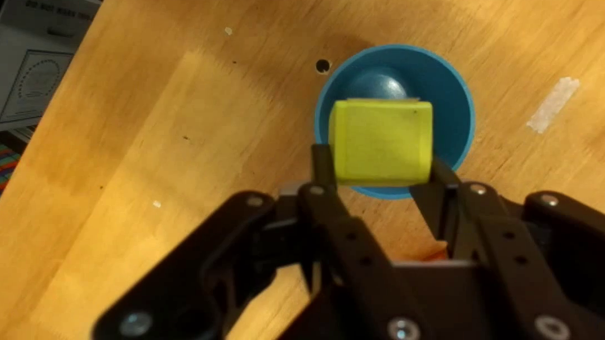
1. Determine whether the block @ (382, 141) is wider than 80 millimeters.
no
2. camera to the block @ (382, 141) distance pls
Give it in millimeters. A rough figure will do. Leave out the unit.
151
